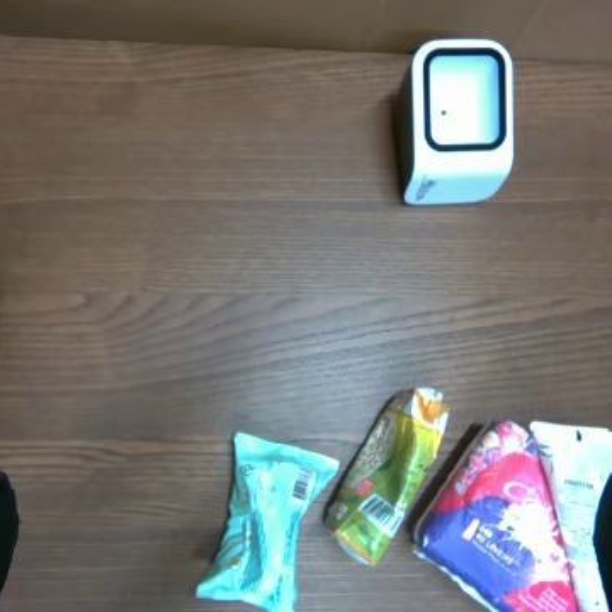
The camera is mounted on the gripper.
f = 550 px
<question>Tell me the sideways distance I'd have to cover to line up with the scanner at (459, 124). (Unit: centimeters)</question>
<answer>13.6 centimeters right</answer>
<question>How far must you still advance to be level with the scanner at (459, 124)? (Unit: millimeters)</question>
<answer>419 millimeters</answer>
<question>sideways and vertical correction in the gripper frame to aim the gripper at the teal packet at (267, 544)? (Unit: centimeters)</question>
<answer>2.3 centimeters left / 26.8 centimeters down</answer>
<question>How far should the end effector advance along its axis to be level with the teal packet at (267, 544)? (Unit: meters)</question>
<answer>0.221 meters</answer>
